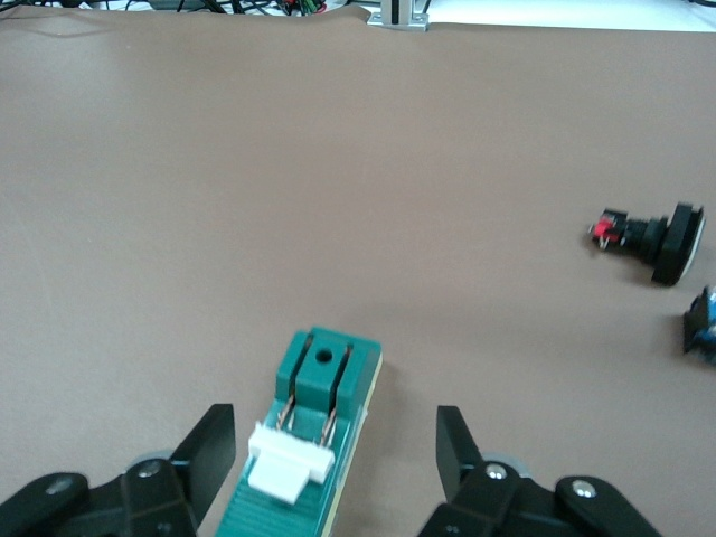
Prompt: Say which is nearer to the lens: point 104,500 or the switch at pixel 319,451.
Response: Point 104,500 is nearer.

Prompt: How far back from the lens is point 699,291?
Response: Approximately 0.293 metres.

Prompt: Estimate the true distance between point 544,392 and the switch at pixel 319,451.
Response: The distance is about 0.141 metres.

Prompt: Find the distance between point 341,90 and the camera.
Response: Approximately 0.490 metres.

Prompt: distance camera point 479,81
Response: Estimated at 0.488 metres.

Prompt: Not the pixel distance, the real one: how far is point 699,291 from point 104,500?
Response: That's roughly 0.352 metres.

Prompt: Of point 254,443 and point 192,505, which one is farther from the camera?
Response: Point 254,443 is farther.

